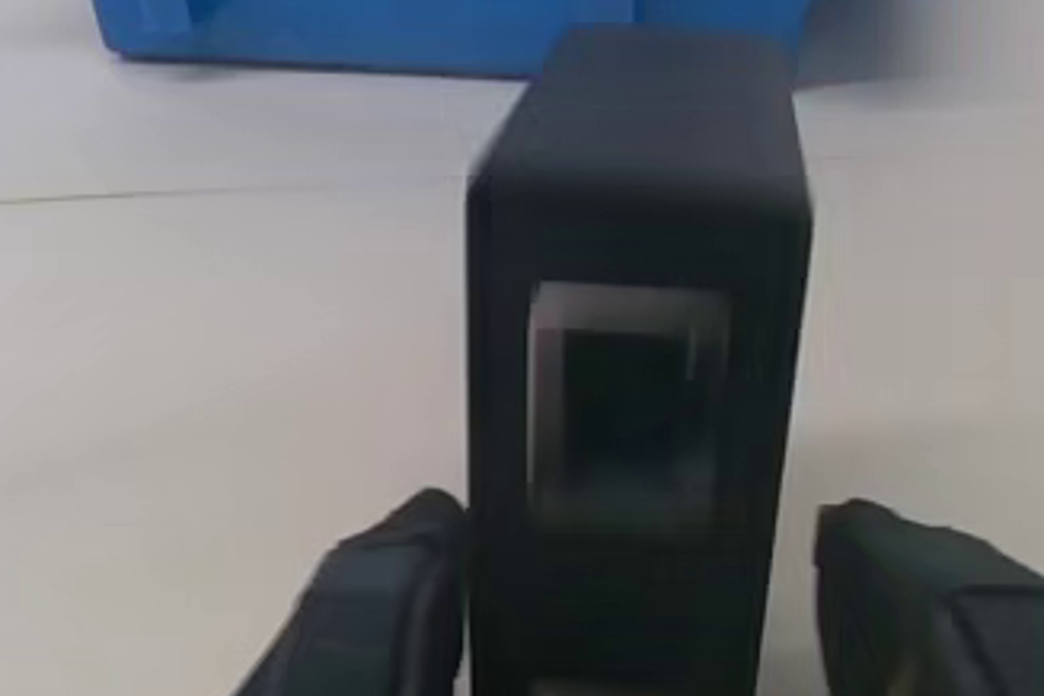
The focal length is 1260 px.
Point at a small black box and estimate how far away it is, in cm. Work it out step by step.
Position in the image: (640, 209)
Edge pixels: (470, 475), (780, 475)
Span in the image = 780 - 470 = 310 px
Physical span ~ 2.1 cm
Depth = focal length * physical span / span in the image = 1260 * 2.1 / 310 = 8.5 cm
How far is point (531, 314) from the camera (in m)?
0.081
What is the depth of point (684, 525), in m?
0.087
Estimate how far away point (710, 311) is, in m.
0.080
